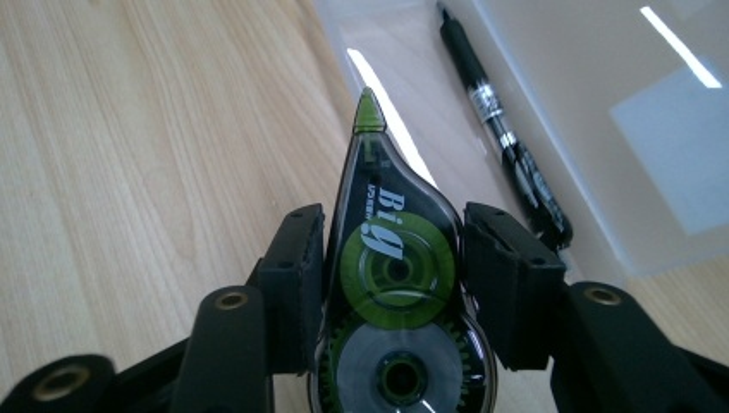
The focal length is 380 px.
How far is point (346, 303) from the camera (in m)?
0.085
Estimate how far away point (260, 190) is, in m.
0.160
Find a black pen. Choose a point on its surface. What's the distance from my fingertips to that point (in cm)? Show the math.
Where the fingertips would meet: pixel (393, 228), depth ~ 11.2 cm
Black pen: pixel (547, 219), depth ~ 15.5 cm
Ahead = object depth - fingertip depth = 15.5 - 11.2 = 4.3 cm
Right of the fingertips ~ 6.8 cm
Down from the fingertips ~ -0.1 cm
Total distance = sqrt(ahead**2 + right**2 + down**2) = sqrt(4.3**2 + 6.8**2 + (-0.1)**2) = 8.0 cm
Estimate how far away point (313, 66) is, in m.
0.184
